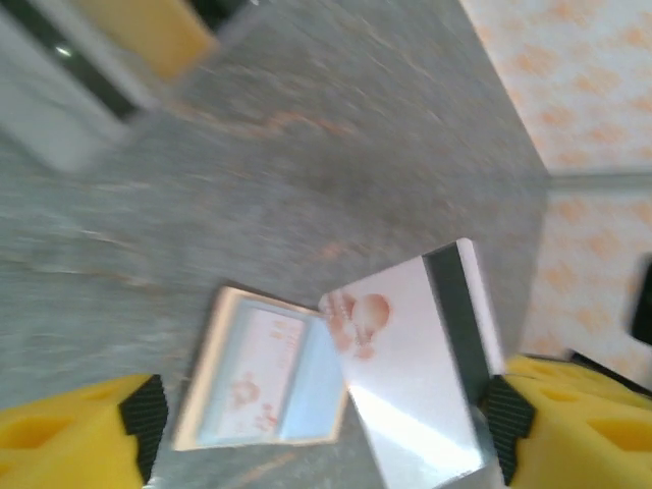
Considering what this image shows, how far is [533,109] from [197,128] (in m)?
0.595

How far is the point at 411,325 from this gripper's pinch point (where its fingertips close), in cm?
4.6

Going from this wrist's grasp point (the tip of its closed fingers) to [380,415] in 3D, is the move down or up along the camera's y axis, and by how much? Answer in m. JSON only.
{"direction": "down", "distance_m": 0.021}

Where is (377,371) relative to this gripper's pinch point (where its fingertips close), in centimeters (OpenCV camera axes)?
(1.7, 0.6, 3.6)

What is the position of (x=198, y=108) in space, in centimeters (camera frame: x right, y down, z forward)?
(-7.4, -8.3, 24.1)

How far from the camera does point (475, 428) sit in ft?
0.448

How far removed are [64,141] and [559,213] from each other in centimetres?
87.3

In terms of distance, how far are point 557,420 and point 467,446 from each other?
0.080 metres

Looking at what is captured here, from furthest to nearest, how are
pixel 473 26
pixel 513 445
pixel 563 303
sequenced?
pixel 563 303, pixel 473 26, pixel 513 445

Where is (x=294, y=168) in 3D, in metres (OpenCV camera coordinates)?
(-0.020, -0.058, 0.301)

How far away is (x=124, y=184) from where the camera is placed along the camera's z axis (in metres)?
0.214

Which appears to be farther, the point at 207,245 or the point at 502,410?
the point at 207,245

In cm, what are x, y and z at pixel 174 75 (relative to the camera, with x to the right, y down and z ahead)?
(-6.7, -7.8, 18.2)

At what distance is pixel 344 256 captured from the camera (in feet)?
1.149

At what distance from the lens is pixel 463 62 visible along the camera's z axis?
18.91 inches

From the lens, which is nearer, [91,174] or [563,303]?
[91,174]

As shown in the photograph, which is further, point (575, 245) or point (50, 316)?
point (575, 245)

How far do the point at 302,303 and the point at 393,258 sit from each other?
128 mm

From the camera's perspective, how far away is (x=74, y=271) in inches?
7.89

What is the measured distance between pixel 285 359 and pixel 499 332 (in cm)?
47.2

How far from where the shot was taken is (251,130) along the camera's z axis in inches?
10.64

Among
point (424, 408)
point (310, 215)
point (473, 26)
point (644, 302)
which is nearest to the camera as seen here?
point (424, 408)

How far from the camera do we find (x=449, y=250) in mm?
128

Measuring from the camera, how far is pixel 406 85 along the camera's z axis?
399mm

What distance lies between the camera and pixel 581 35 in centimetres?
49.0

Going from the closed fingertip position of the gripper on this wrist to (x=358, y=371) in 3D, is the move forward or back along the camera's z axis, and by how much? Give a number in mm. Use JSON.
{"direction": "forward", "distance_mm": 35}

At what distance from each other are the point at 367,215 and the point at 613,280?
23.60 inches
